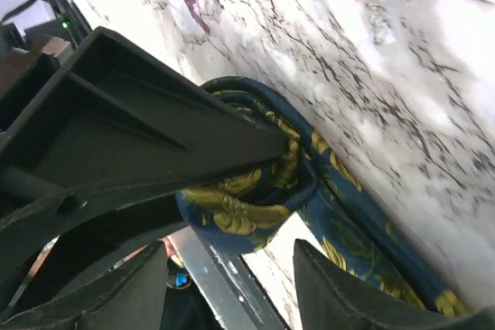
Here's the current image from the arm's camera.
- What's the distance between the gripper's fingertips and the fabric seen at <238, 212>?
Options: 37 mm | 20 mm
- 20 mm
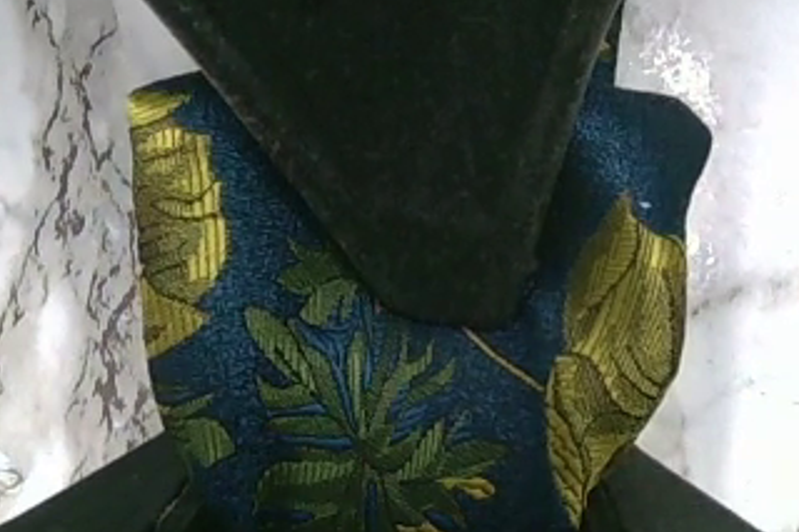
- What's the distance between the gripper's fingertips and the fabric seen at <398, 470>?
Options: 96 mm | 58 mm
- 58 mm
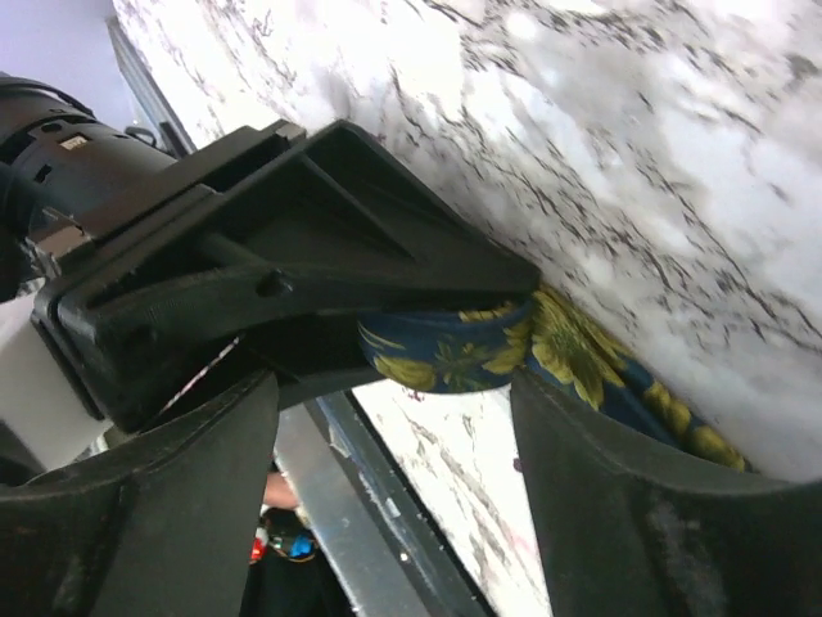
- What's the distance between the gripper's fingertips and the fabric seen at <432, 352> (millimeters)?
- 14 mm.
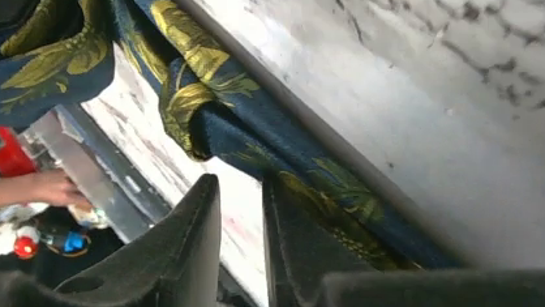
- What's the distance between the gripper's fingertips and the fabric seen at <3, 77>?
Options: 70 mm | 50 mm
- 70 mm
